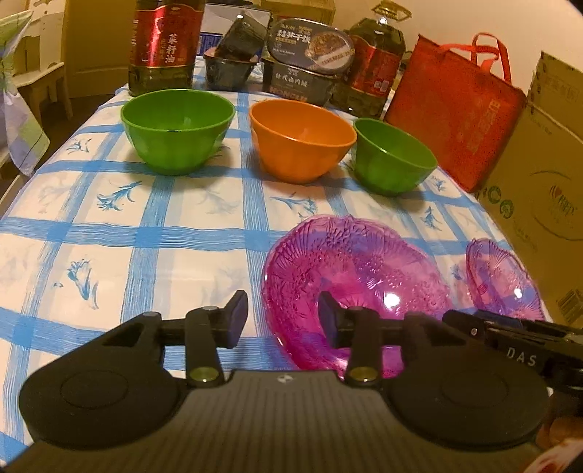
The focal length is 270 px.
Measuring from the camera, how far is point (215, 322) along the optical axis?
94 mm

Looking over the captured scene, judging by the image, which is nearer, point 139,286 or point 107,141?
point 139,286

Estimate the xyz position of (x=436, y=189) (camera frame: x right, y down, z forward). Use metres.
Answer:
(0.299, -0.082, 0.472)

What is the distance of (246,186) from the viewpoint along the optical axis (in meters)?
0.333

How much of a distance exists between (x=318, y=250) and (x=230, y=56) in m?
0.504

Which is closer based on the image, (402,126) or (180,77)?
(180,77)

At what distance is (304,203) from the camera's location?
333 millimetres

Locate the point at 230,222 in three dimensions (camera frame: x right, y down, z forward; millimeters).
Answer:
(-57, -9, 285)

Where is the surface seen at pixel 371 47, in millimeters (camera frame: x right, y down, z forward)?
(212, -448, 529)

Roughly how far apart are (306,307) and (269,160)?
0.192 metres

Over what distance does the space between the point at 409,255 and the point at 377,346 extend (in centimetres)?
21.2

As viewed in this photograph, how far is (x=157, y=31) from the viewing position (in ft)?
1.261

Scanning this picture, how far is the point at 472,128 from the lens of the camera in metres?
0.467

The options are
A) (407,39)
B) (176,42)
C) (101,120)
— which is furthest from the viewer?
(407,39)

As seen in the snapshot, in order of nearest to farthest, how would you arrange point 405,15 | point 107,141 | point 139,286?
point 139,286 < point 107,141 < point 405,15

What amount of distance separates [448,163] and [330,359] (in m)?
0.563

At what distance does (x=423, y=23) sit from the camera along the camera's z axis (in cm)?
121.7

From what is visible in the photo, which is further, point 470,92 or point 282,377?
point 470,92

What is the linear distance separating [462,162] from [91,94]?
2.284 metres

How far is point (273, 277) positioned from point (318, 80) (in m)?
0.539

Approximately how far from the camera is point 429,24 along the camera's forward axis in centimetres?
118.2

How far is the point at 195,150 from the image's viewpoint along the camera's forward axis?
0.290m

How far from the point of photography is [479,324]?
0.480 ft
